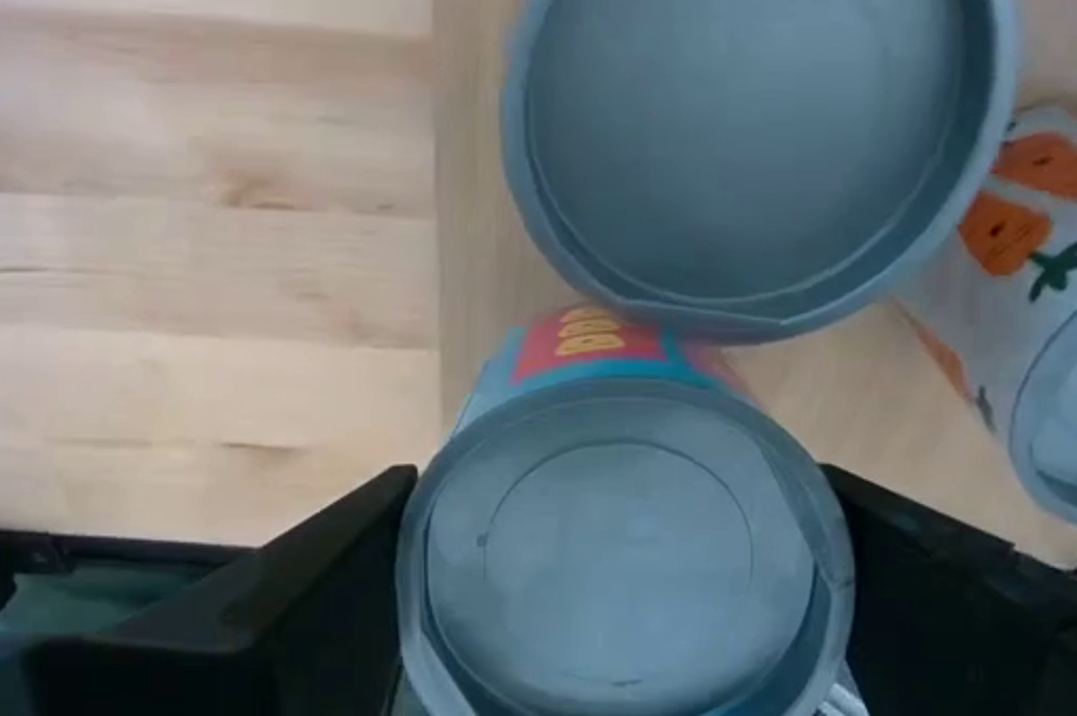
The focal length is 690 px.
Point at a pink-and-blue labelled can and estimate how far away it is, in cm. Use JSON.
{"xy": [626, 566], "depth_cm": 9.5}
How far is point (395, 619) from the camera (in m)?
0.091
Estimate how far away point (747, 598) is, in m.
0.095
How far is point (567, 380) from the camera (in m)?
0.085
